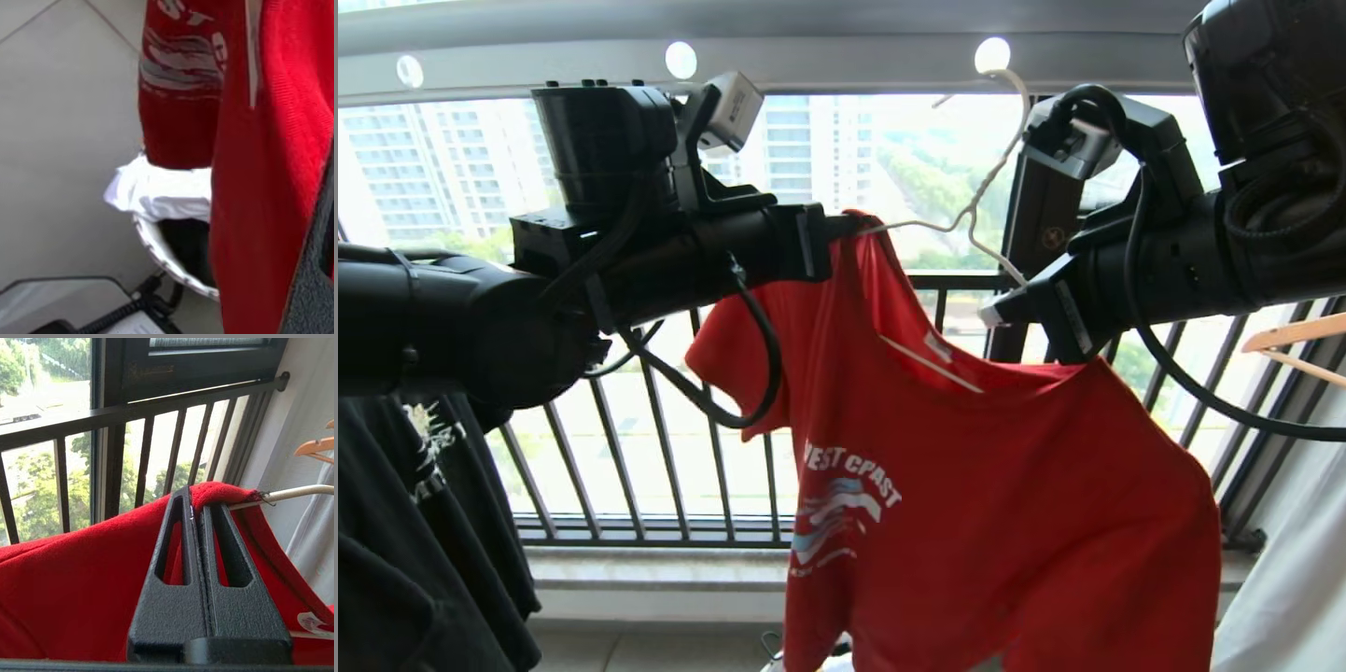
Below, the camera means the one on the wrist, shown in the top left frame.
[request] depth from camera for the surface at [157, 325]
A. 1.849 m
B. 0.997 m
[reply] B.
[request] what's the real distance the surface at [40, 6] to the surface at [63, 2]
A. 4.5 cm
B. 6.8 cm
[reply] A.
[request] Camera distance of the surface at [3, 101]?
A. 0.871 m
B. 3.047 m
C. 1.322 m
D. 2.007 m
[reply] C.
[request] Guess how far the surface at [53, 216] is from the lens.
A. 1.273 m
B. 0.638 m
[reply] A.
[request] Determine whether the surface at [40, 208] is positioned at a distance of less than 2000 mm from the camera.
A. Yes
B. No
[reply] A.
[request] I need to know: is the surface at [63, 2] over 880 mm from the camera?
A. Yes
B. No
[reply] A.
